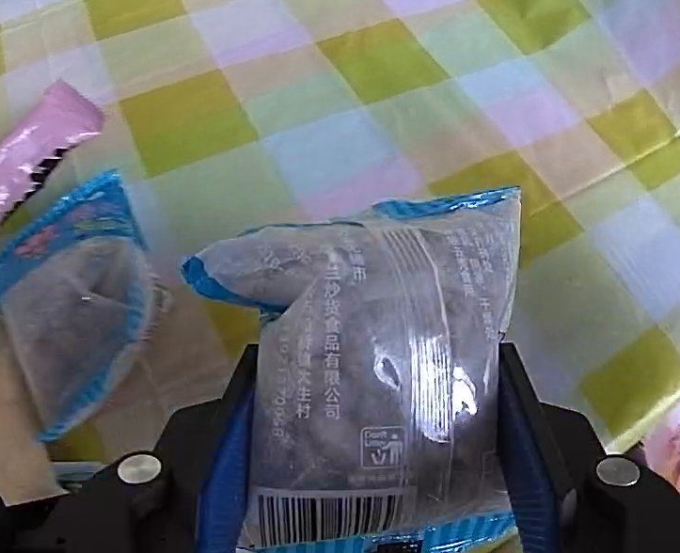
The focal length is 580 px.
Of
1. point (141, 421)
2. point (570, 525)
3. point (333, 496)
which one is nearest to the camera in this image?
point (570, 525)

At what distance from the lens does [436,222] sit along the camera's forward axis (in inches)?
4.87

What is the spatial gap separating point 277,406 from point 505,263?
5.5cm

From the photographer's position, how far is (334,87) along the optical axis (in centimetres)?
28.7

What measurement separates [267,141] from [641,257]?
7.44 inches

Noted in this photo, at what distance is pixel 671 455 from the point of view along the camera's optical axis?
12.84 inches

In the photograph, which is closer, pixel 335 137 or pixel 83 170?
pixel 83 170

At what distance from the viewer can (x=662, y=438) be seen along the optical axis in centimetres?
34.4

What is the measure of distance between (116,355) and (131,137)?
0.420ft

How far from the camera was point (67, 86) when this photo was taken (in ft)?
0.764

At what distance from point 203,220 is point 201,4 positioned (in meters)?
0.156

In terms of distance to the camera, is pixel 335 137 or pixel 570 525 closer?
pixel 570 525

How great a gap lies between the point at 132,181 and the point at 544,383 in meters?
0.196

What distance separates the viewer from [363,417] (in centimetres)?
10.2

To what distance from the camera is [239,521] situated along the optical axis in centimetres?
9.1

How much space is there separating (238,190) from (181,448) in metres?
0.176

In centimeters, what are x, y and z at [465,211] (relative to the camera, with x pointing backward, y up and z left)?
(-12.6, 1.4, -2.8)

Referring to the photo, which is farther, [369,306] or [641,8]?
[641,8]

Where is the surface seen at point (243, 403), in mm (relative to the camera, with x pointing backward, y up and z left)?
(-100, -23, 17)

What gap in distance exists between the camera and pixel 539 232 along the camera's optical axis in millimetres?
255

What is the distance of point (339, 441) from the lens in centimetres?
10.1

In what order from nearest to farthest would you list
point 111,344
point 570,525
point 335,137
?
point 570,525
point 111,344
point 335,137

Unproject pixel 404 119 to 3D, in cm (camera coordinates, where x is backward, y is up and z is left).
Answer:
(-28.1, 7.8, -3.2)
